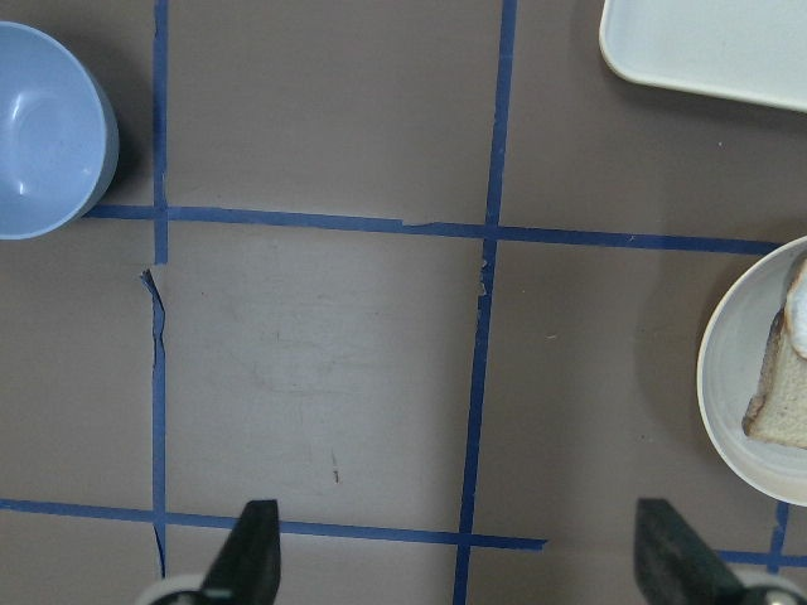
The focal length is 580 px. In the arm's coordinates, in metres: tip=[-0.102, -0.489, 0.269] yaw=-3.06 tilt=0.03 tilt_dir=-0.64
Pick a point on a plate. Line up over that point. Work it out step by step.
Plate: pixel (725, 378)
Going straight down, the gripper lands at: (433, 346)
Offset right in the picture ≈ 0.212 m
Offset up in the picture ≈ -0.025 m
Picture right, in the arm's axes = (cos(yaw), sin(yaw)) = (cos(-3.06), sin(-3.06)) = (-0.997, -0.082)
Picture up, in the arm's axes = (-sin(yaw), cos(yaw)) = (0.082, -0.997)
Move = offset right × picture right + offset up × picture up = 0.212 × (-0.997, -0.082) + (-0.025) × (0.082, -0.997) = (-0.213, 0.008) m
New position = tip + move = (-0.102, -0.489) + (-0.213, 0.008) = (-0.315, -0.481) m
Distance to move = √((-0.213)² + 0.008²) = 0.213 m
Lined up to begin with (within 0.02 m)? 0.213 ≥ 0.02, so no
